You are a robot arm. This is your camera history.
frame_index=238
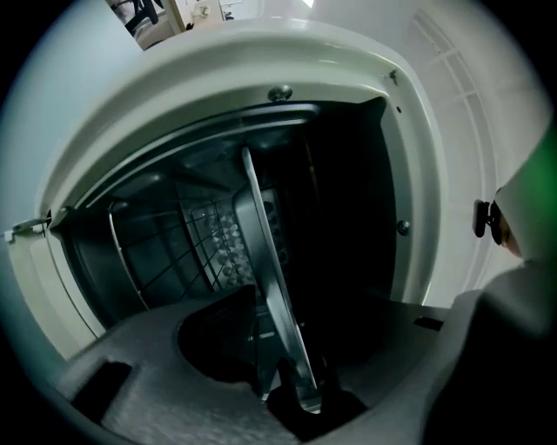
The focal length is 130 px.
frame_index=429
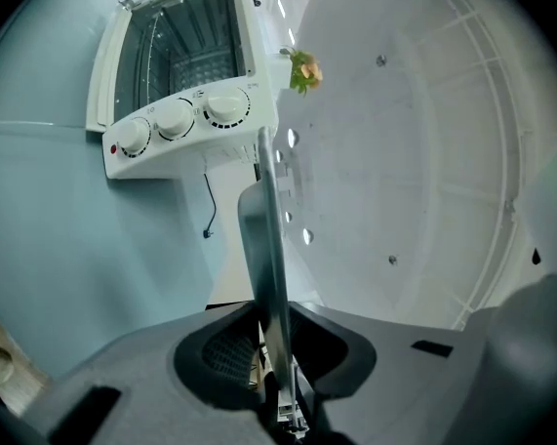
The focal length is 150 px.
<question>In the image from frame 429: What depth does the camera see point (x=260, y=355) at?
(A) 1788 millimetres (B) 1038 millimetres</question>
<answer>B</answer>
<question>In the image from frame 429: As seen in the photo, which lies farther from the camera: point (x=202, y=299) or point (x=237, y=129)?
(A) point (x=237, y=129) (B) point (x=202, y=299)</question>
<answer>B</answer>
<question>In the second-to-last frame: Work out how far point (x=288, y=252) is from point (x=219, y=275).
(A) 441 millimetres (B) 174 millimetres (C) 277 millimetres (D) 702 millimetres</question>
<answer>B</answer>
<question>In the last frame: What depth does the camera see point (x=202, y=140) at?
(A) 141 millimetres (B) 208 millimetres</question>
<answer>A</answer>
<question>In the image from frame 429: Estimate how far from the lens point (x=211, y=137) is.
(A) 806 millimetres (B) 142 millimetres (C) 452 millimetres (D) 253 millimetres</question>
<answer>B</answer>
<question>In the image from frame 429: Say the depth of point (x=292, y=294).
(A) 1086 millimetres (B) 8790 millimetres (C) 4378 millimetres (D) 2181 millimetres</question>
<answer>C</answer>
